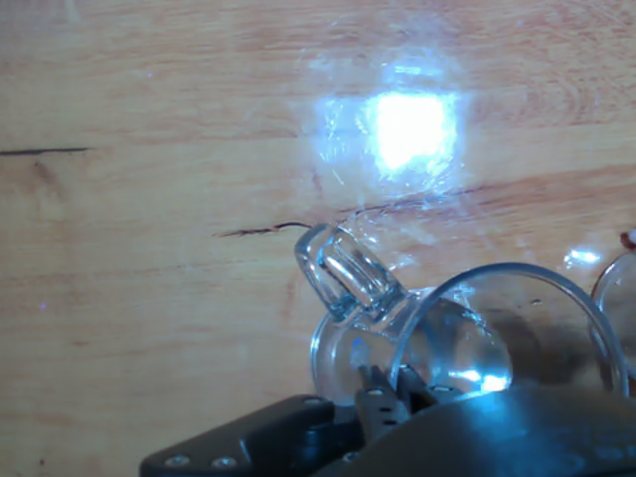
In this photo, does the point at <299, 302> lie less than 20 cm from the point the shot was taken from?
Nope

If I'm looking through this camera, how far away is the point at <114, 335>, in cm?
39.0 cm

What's the depth to the point at <138, 178>, in cm?
38.5 cm

